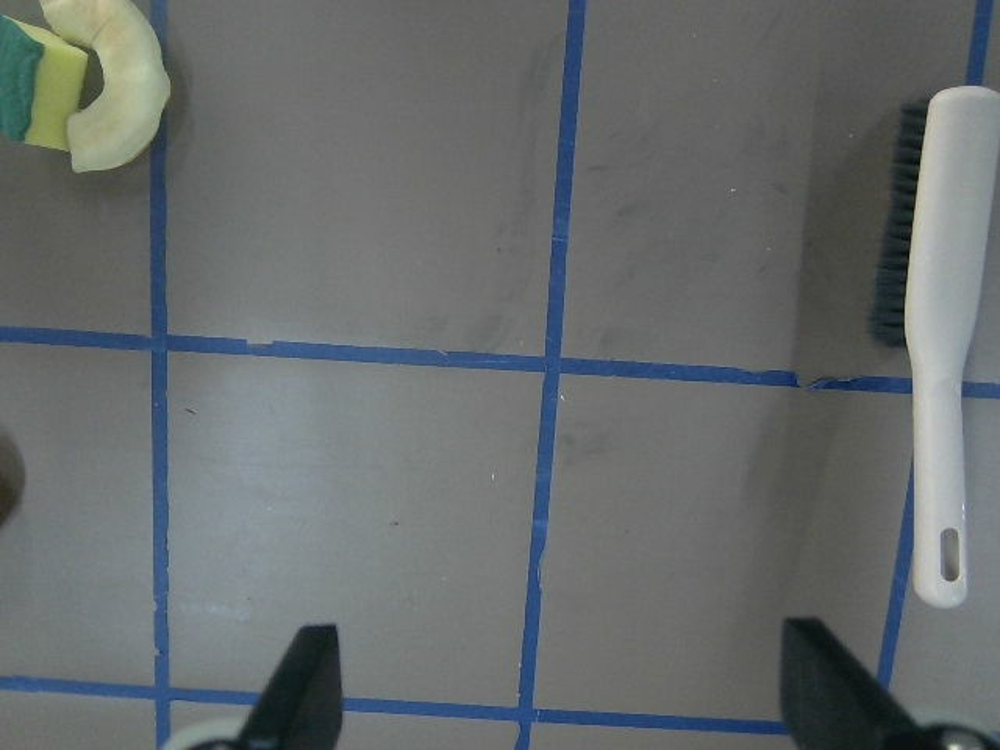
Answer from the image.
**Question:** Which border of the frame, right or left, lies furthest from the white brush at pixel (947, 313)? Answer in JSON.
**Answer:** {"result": "left"}

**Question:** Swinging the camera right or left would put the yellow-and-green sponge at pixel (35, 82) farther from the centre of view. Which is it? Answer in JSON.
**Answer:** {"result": "right"}

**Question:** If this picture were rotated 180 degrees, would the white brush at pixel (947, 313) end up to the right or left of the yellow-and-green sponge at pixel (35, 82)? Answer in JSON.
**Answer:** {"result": "left"}

